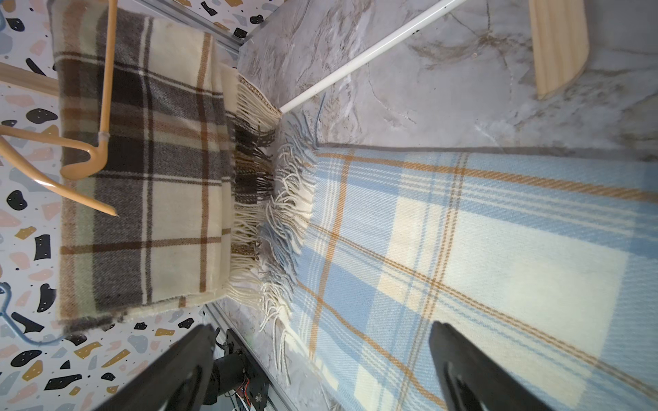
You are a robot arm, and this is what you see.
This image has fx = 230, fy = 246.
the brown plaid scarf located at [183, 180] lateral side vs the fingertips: left
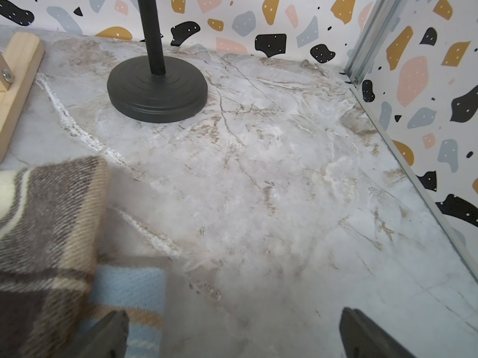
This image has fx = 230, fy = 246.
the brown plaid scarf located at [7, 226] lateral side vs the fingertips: left
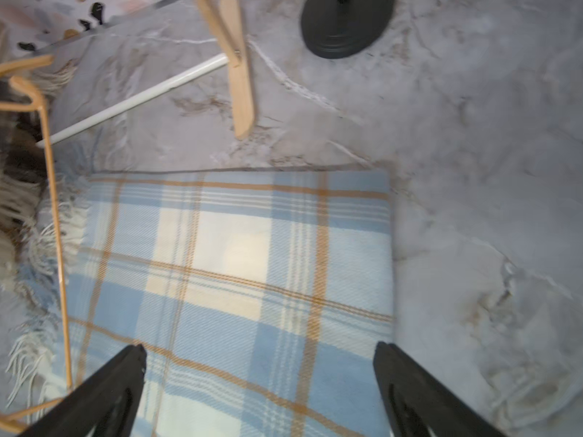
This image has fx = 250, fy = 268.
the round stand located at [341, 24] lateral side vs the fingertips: right
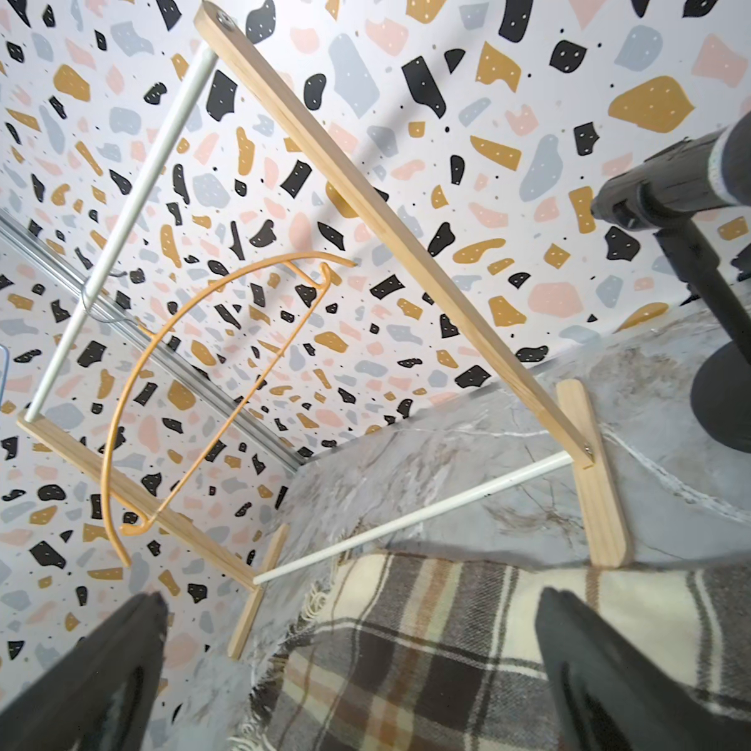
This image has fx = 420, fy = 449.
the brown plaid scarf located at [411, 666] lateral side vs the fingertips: right
